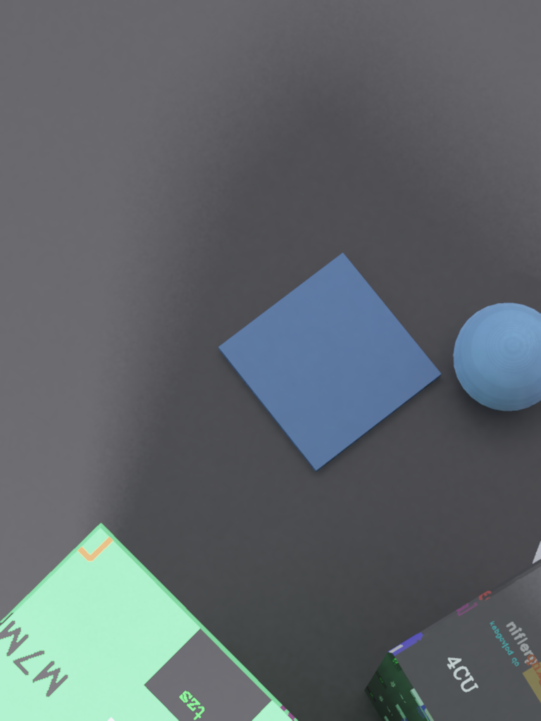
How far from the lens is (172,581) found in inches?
28.33

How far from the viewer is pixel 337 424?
2.381ft

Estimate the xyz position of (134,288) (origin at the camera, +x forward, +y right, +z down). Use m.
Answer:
(0.741, -0.047, -0.025)

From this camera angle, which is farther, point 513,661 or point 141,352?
point 141,352

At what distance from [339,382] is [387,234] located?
0.056 m

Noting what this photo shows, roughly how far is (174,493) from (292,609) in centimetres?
5.6

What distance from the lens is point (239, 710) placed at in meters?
0.431

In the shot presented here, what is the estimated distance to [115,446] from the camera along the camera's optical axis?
72.9 cm

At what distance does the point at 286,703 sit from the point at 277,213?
0.168 m

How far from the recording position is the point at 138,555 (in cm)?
72.2

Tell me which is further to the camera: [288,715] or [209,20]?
[209,20]

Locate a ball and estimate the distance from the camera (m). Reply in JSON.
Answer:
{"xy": [501, 356], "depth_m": 0.698}

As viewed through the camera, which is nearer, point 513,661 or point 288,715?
point 288,715

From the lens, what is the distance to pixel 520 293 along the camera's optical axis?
739 millimetres

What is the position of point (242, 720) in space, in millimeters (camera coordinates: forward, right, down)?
(431, -6, 72)

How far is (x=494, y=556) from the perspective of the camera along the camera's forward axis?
2.364ft

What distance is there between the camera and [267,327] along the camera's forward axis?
2.404ft

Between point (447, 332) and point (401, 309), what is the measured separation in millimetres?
18
